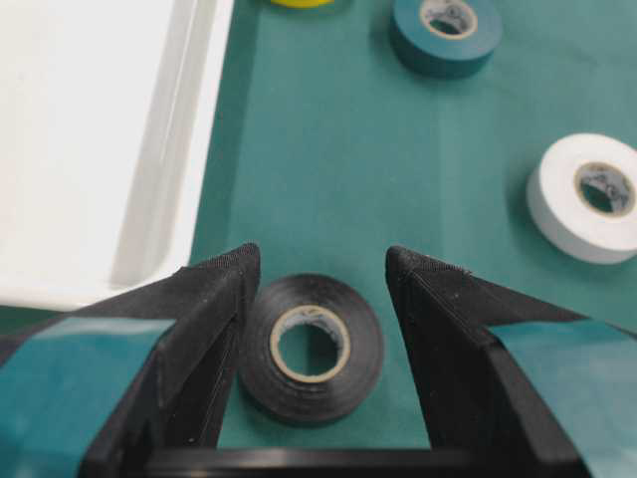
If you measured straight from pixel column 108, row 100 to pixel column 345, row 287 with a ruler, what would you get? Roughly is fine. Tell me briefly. Estimated: 7 inches.
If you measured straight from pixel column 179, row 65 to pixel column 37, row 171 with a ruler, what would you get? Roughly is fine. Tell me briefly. Estimated: 4 inches.
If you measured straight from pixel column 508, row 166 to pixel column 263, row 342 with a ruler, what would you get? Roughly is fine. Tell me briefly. Estimated: 7 inches.
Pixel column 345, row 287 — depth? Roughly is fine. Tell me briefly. Depth: 12 inches.
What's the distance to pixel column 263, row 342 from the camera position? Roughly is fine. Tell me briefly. That's 11 inches.
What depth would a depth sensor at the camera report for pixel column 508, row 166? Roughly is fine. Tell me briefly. Approximately 15 inches.
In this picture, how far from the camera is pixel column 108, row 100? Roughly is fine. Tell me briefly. That's 14 inches.
